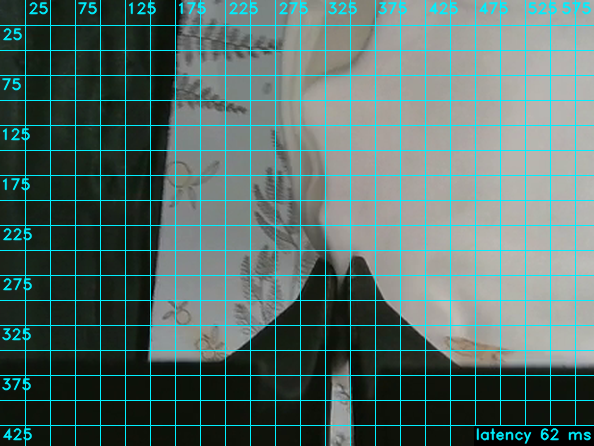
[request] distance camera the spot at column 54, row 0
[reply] 164 millimeters
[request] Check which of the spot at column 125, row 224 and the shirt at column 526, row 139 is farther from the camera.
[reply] The spot at column 125, row 224
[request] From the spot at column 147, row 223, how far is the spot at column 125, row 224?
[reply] 8 millimeters
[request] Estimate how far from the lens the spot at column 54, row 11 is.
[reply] 166 millimeters
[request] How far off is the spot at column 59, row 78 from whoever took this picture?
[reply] 172 millimeters
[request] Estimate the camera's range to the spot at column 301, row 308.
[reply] 106 millimeters
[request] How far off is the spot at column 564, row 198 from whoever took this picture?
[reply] 164 millimeters
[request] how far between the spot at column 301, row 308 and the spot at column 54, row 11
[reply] 124 millimeters
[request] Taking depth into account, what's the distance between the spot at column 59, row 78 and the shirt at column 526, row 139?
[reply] 146 millimeters
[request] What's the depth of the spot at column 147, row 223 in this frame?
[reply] 186 millimeters
